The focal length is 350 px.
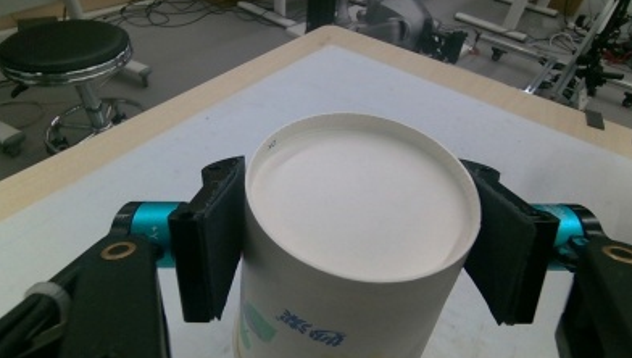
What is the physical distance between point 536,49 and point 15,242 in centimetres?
264.8

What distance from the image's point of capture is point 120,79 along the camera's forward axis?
1606mm

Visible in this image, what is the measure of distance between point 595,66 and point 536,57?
0.603m

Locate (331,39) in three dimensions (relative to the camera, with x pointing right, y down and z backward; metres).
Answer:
(0.026, -0.241, -0.602)

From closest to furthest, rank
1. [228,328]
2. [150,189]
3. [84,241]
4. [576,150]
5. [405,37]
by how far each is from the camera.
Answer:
[228,328]
[84,241]
[150,189]
[576,150]
[405,37]

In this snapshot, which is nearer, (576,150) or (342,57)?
(576,150)

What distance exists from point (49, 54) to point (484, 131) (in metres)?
1.026

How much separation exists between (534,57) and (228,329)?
91.01 inches

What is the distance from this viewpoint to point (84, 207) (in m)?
0.291

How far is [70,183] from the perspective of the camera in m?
0.311

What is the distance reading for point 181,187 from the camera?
31.5cm

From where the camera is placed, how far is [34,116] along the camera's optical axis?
1.358 metres

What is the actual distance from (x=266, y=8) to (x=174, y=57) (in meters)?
0.768

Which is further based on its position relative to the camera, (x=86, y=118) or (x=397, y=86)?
(x=86, y=118)

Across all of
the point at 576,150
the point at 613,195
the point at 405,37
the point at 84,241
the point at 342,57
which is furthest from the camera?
the point at 405,37

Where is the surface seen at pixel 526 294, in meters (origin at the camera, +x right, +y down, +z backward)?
(0.047, 0.026, -0.078)

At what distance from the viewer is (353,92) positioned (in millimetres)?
453

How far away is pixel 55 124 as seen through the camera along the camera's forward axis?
3.726 feet

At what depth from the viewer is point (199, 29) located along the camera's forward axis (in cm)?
204.1

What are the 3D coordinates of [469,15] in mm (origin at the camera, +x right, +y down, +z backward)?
(1129, -1201, -2553)

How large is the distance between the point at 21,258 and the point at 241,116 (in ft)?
0.765

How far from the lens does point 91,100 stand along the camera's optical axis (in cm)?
106.6

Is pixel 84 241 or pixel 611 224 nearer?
pixel 84 241
